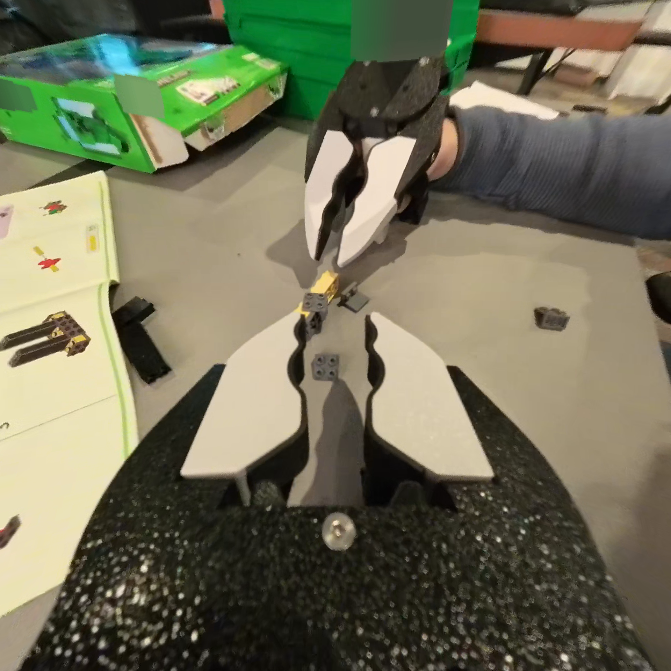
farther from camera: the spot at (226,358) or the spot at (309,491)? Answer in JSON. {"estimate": "spot at (226,358)"}
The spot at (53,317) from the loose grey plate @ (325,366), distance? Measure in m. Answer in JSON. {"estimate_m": 0.186}
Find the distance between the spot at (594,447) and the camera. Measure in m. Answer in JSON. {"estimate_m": 0.155}
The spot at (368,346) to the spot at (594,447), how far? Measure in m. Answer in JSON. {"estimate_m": 0.144}
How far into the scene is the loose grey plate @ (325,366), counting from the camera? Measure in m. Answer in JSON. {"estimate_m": 0.180}
